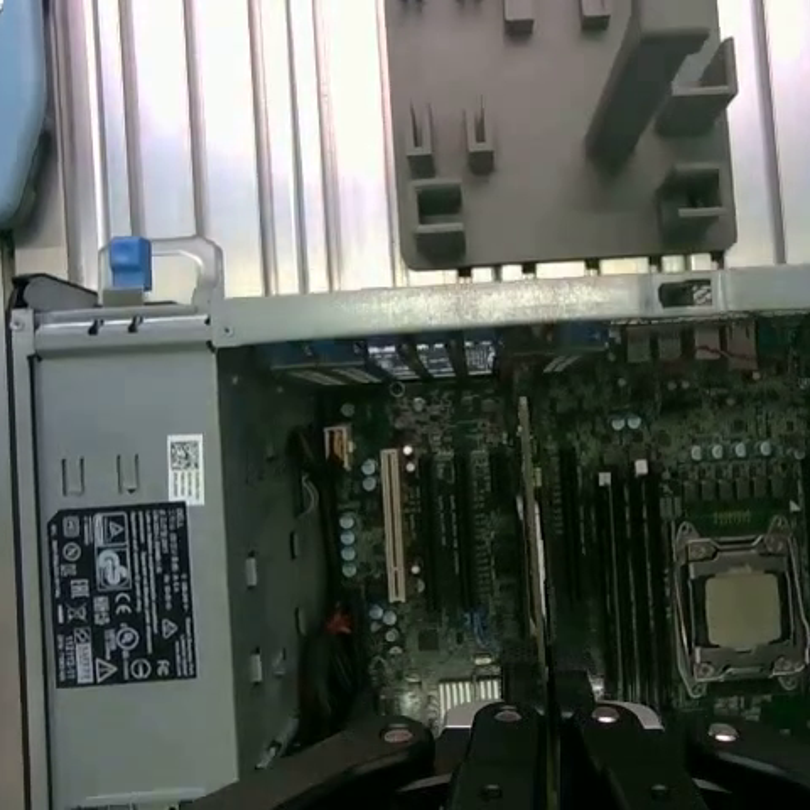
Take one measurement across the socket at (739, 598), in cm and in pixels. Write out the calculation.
Physical span ≈ 8.3 cm
Opposite edges: (734, 536), (747, 679)
Apparent span = √((747 - 734)² + (679 - 536)²) = 144 px
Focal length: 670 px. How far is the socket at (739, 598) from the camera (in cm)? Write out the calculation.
Depth = focal length × physical span / apparent span = 670 × 8.3 / 144 = 38.6 cm
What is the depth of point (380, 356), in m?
0.291
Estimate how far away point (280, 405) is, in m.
0.316
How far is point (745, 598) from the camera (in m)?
0.384
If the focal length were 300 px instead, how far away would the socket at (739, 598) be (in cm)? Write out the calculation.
Depth = focal length × physical span / apparent span = 300 × 8.3 / 144 = 17.3 cm
